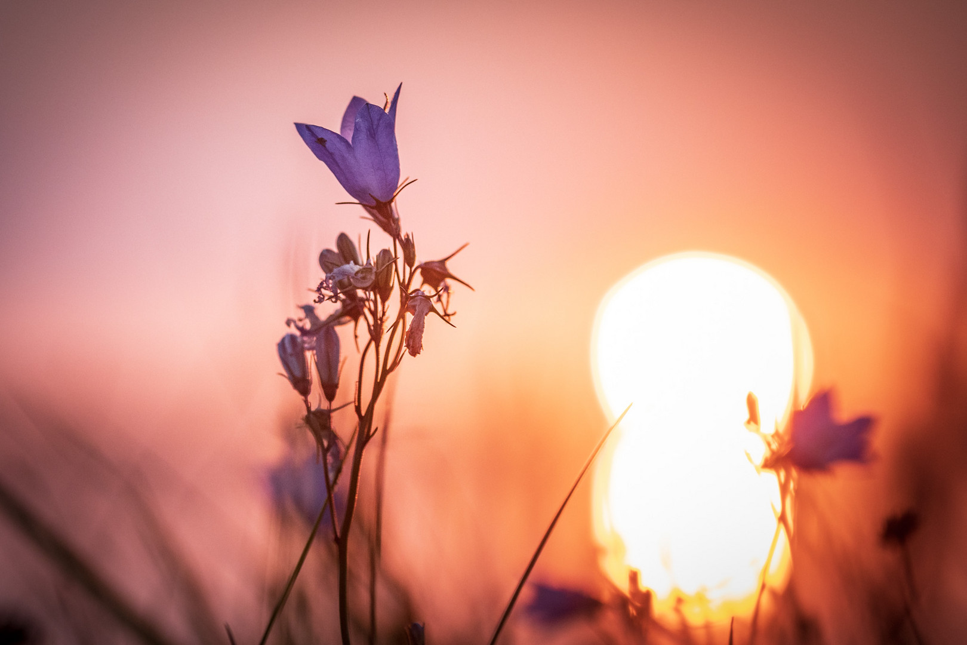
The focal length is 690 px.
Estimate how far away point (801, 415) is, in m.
0.13
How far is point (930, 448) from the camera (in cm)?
12.8
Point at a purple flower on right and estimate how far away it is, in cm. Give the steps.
Location: (826, 436)
Edge pixels: (789, 435), (868, 438)
Size in pixels = √((868 − 789)² + (438 − 435)²) = 79 px
True size ≈ 1.5 cm
Distance = focal length × true size / size in pixels = 690 × 1.5 / 79 = 13.1 cm
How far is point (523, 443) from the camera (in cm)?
18.3
